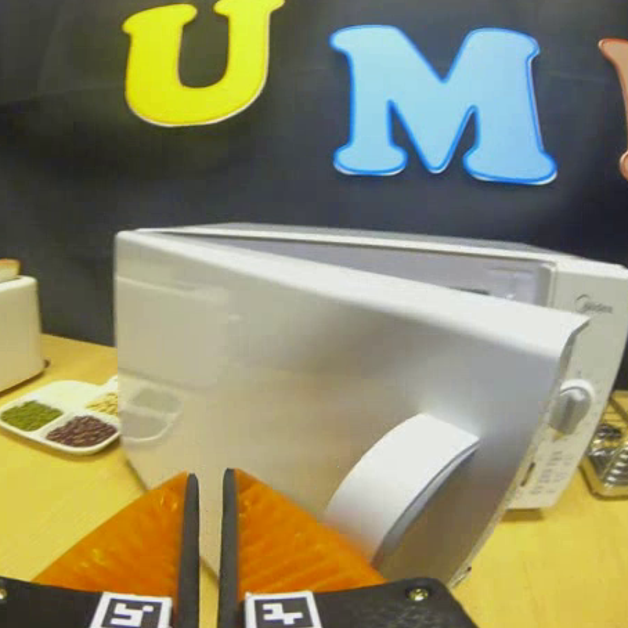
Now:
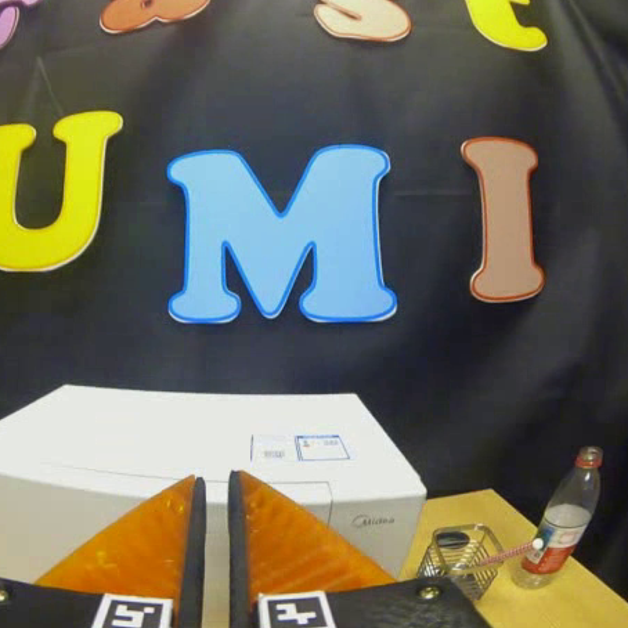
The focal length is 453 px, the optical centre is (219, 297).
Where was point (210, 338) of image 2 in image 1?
[374, 191]
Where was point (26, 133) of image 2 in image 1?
[187, 11]
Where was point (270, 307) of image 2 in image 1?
[435, 162]
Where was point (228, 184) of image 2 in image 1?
[391, 51]
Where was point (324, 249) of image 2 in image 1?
[485, 113]
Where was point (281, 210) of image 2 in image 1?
[443, 77]
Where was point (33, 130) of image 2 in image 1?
[193, 8]
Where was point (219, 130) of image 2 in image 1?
[373, 14]
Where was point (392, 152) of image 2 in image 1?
[538, 39]
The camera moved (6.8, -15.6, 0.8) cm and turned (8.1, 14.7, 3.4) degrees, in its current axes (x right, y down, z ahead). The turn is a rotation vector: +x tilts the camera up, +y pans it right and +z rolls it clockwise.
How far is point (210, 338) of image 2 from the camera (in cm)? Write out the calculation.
Match in image 1: (374, 191)
Lens distortion: too large to triangulate
Estimated depth ~ 64.1 cm
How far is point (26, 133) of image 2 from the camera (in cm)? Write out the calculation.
Match in image 1: (187, 11)
Lens distortion: too large to triangulate
Estimated depth ~ 69.3 cm
